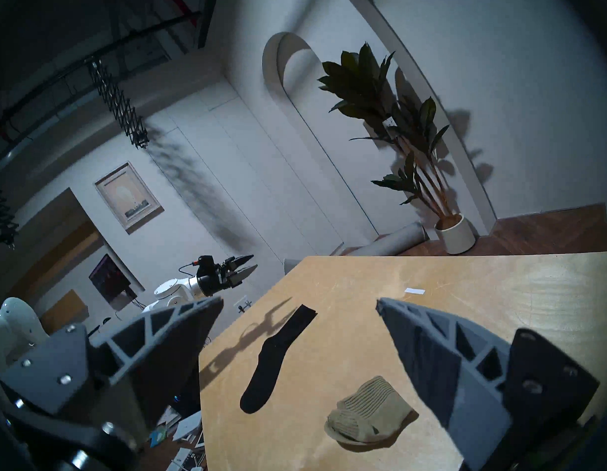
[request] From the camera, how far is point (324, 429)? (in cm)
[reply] About 28.8 centimetres.
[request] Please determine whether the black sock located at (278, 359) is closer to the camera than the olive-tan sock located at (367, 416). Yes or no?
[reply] No.
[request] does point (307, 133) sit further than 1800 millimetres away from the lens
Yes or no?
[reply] Yes.
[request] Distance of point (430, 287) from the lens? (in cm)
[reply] About 43.3 centimetres.
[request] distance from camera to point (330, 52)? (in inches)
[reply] About 62.0 inches.
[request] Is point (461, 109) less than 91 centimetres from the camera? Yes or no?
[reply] No.
